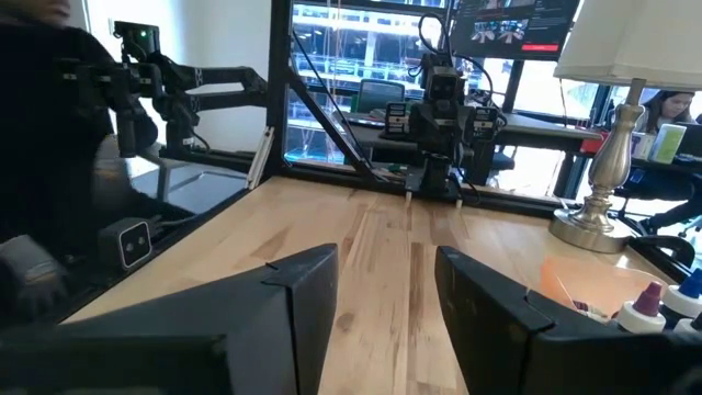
The spot at (404,271) sits 19 inches from the camera.
The scene depth at the spot at (332,110) is 32 inches.
Measured from the camera, the spot at (609,139) is 24 inches away.
The depth of the spot at (72,288) is 14 inches.
